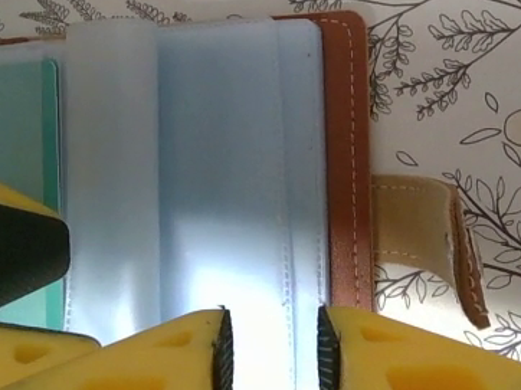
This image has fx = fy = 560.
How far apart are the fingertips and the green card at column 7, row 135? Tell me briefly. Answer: approx 0.109 m
